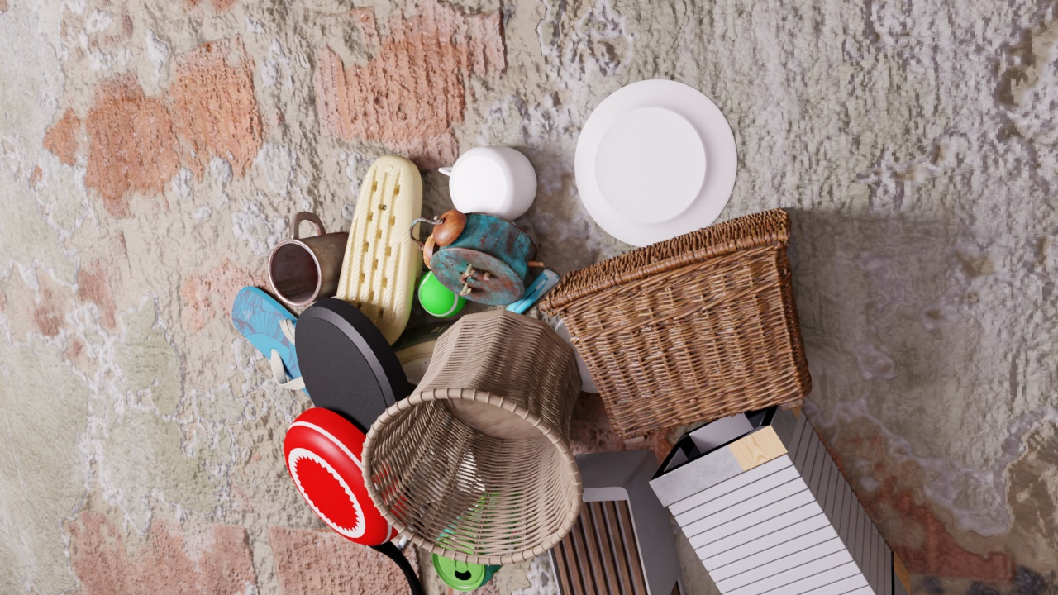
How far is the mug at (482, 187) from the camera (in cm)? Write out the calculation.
Edges: (439, 171), (535, 171)
Real span parallel to the image plane ~ 11.7 cm
Span in the image = 535 - 439 = 96 px
Focal length ~ 760 px
Depth = focal length * real span / span in the image = 760 * 11.7 / 96 = 92.6 cm
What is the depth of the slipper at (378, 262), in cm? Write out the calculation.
Edges: (406, 157), (371, 321)
Real span parallel to the image plane ~ 21.9 cm
Span in the image = sqrt((406 - 371)**2 + (321 - 157)**2) = 168 px
Depth = focal length * real span / span in the image = 760 * 21.9 / 168 = 99.1 cm
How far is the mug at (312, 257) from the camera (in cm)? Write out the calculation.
Edges: (345, 232), (299, 313)
Real span parallel to the image plane ~ 12.7 cm
Span in the image = sqrt((345 - 299)**2 + (313 - 232)**2) = 93 px
Depth = focal length * real span / span in the image = 760 * 12.7 / 93 = 103.8 cm
